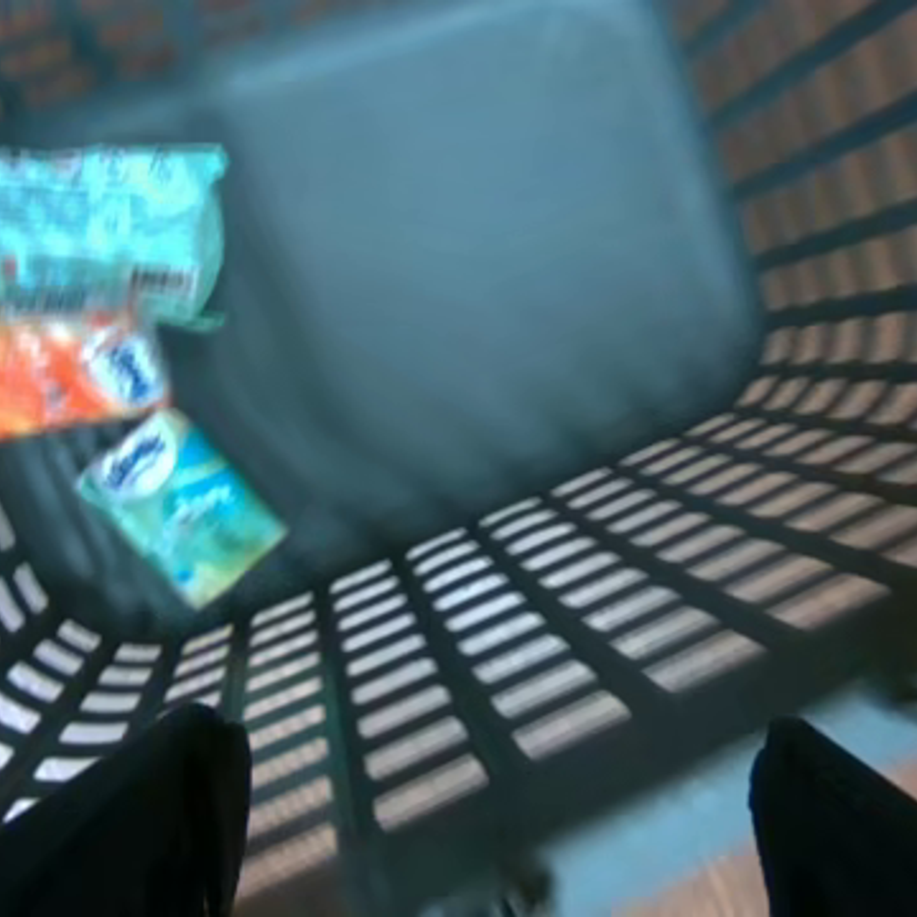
As viewed by the camera, the gripper fingers sit, relative to the pale green packet seen at [164, 485], on the right.
Horizontal centring requires the orange plastic snack packet seen at [44, 370] to move toward the right.
